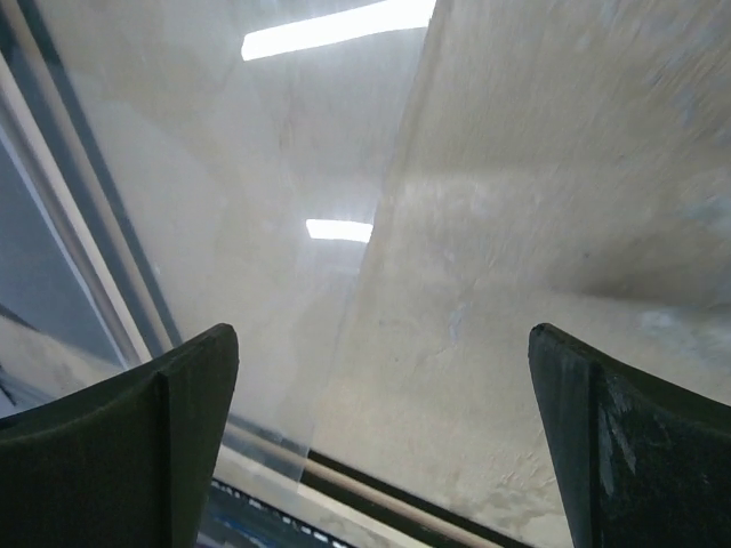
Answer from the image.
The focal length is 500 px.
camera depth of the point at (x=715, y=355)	14 centimeters.
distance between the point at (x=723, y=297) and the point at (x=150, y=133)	23 centimeters.
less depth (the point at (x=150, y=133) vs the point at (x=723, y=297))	The point at (x=723, y=297).
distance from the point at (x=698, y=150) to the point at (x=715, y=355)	6 centimeters.
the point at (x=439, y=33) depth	14 centimeters.
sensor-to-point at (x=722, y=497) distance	6 centimeters.
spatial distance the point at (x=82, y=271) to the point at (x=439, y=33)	31 centimeters.
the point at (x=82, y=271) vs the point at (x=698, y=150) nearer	The point at (x=698, y=150).
